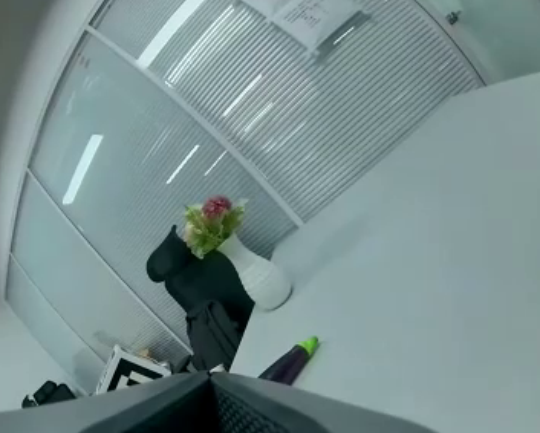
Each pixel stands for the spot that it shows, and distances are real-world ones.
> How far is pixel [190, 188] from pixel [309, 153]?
60.3 centimeters
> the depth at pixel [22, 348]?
163.5 centimeters
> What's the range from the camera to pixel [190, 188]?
115.7 centimeters
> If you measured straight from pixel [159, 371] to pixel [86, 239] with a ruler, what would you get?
162.6 centimeters
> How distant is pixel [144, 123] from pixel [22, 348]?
343.6 centimeters
